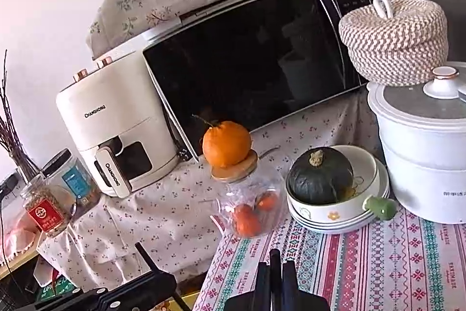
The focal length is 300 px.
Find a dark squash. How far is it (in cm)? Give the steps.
Pixel: (320, 174)
Opposite edges: (288, 175), (352, 175)
Size in the image = 352 − 288 = 64 px
Actual size ≈ 10.0 cm
Depth = focal length × actual size ÷ size in the image = 300 × 10.0 ÷ 64 = 46.9 cm
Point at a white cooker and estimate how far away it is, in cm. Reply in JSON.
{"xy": [444, 150], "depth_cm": 30.9}
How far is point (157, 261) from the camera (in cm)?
68.9
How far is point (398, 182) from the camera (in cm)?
41.9
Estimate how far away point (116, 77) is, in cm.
51.4
